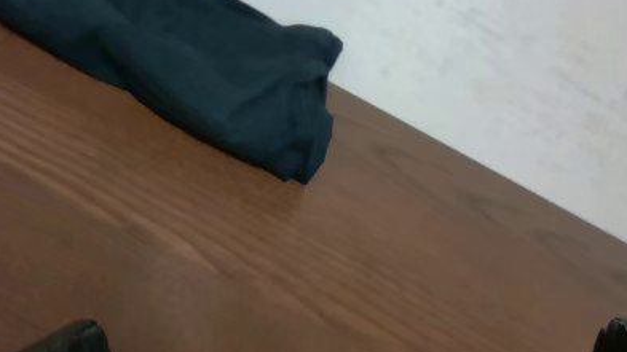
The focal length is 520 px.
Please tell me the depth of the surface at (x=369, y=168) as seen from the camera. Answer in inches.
Approximately 19.4 in.

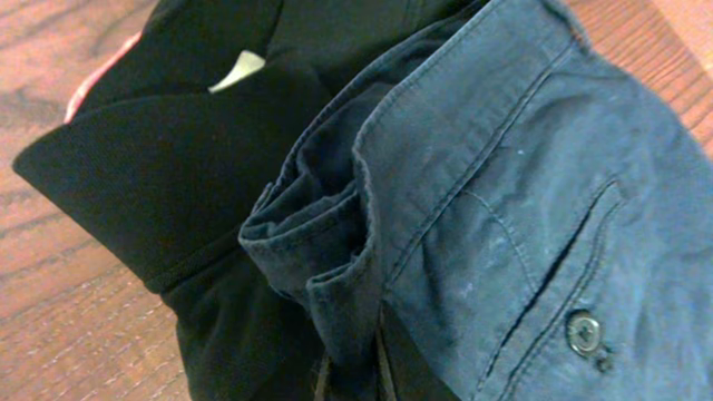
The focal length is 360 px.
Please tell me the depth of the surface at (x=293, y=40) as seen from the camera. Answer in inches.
Approximately 7.2 in.

